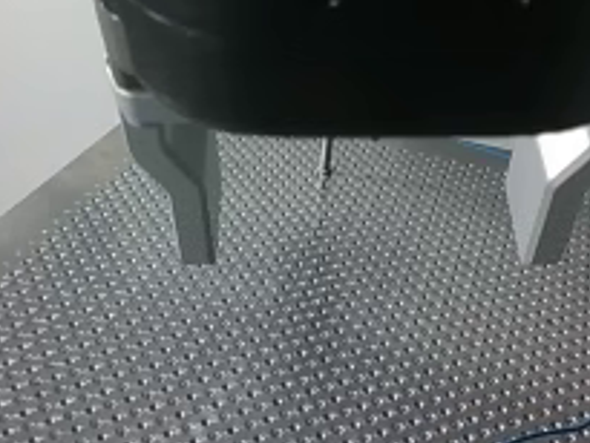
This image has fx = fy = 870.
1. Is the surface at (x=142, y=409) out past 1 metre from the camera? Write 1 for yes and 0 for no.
0
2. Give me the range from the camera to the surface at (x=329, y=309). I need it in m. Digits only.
0.750
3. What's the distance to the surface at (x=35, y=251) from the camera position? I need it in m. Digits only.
0.784
